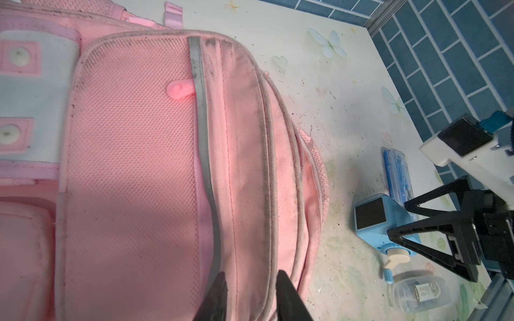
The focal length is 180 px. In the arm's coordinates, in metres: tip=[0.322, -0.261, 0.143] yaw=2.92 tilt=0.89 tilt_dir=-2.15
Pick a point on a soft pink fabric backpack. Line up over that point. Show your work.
Soft pink fabric backpack: pixel (163, 176)
Where the gripper would land: (226, 270)
Gap right in the picture ~ -0.050 m
Gap up in the picture ~ 0.061 m
Picture right, in the arm's axes = (cos(yaw), sin(yaw)) = (cos(2.92), sin(2.92)) = (-0.976, 0.220)
Picture up, in the arm's axes = (-sin(yaw), cos(yaw)) = (-0.220, -0.976)
Move = gap right * picture right + gap up * picture up = -0.050 * (-0.976, 0.220) + 0.061 * (-0.220, -0.976) = (0.035, -0.071) m
Goal = tip + move = (0.322, -0.261) + (0.035, -0.071) = (0.357, -0.332) m
Distance to move = sqrt(0.035**2 + (-0.071)**2) = 0.079 m
Lined up before the move (within 0.02 m)? 0.079 >= 0.02, so no
